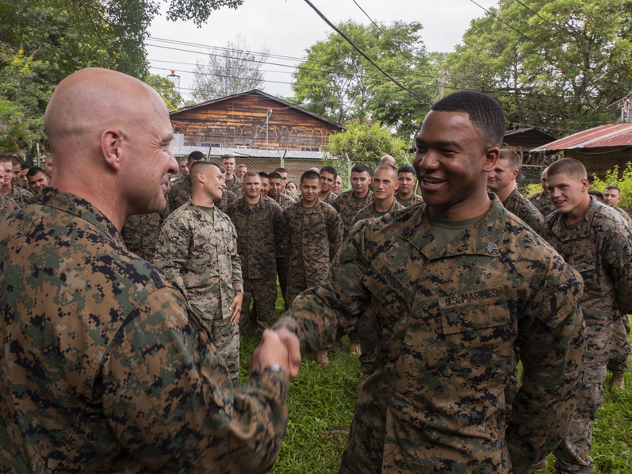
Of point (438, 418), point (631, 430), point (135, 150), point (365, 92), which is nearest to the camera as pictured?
point (135, 150)

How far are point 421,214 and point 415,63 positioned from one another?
3793cm

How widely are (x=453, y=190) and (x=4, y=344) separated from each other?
65.3 inches

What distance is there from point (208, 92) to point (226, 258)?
40.8 meters

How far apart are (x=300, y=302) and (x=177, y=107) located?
29.5 meters

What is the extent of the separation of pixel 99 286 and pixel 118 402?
0.93 feet

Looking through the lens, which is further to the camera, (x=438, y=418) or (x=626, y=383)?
(x=626, y=383)

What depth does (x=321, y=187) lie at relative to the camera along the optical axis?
911cm

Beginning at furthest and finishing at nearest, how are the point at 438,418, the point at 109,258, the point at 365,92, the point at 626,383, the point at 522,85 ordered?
the point at 365,92 > the point at 522,85 > the point at 626,383 > the point at 438,418 > the point at 109,258

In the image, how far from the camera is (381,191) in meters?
5.97

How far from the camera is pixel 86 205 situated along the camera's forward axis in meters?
1.28

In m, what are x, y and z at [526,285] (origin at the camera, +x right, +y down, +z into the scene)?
(0.82, 0.19, 1.87)

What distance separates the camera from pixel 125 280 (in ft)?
3.77

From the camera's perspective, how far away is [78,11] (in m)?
9.79

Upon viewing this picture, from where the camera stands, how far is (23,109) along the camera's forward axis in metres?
18.3

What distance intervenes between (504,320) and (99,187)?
1.56m

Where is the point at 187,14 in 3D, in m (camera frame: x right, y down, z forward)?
(-2.81, -4.86, 10.06)

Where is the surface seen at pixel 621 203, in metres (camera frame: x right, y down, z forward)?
(9.32, -1.03, 14.90)

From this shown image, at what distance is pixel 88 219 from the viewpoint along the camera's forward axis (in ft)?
4.14

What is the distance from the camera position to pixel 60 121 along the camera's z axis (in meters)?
1.33

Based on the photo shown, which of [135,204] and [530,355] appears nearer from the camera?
[135,204]

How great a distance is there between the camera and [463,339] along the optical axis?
1.90 m

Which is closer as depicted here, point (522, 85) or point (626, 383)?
point (626, 383)
